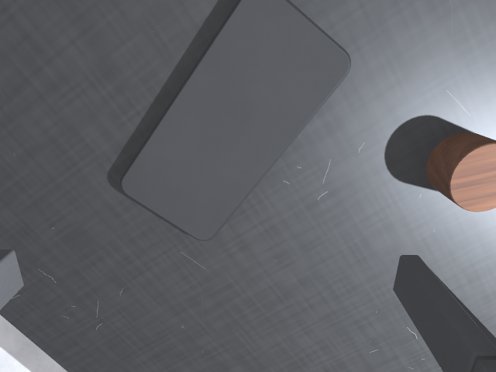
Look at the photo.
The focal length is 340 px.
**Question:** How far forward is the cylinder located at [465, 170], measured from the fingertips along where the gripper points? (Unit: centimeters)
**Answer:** 11.1 cm

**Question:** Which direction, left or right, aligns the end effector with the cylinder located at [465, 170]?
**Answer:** Right

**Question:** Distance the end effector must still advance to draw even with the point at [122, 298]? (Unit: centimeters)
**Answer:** 14.0 cm

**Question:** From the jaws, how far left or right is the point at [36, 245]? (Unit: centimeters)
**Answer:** Left: 14.7 cm

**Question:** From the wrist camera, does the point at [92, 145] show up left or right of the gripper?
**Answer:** Left

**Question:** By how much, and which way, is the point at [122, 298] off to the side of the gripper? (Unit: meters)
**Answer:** Left: 0.089 m

